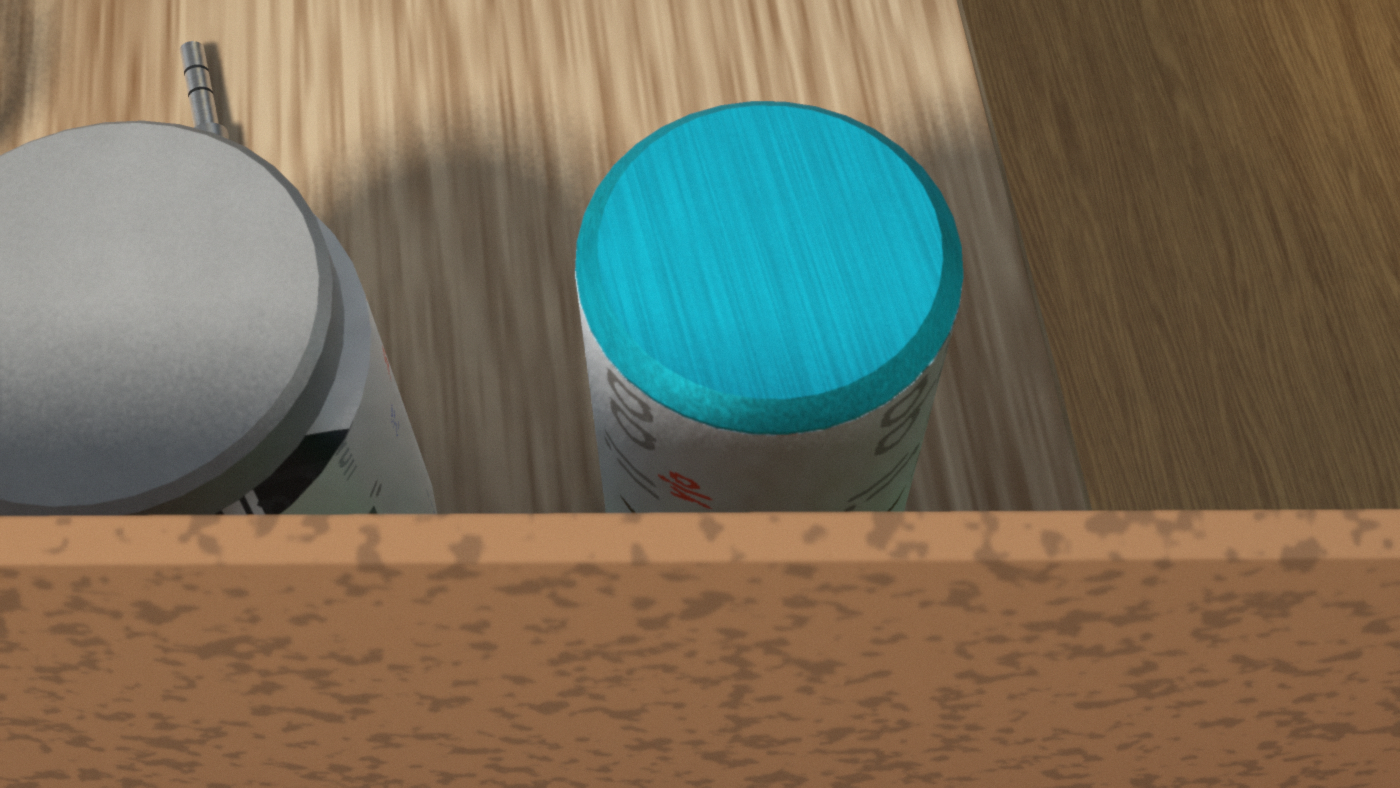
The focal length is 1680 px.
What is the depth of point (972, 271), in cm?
42.3
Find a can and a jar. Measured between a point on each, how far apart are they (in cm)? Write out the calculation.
Can: at (765, 314), depth ≈ 27.7 cm
Jar: at (186, 339), depth ≈ 28.5 cm
Gap in the image plane ≈ 9.8 cm
Depth gap = 28.5 − 27.7 = 0.8 cm
Distance = √(gap in the image plane² + depth gap²) = √(9.8² + 0.8²) = 9.8 cm
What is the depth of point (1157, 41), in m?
1.34
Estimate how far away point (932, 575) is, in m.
0.16
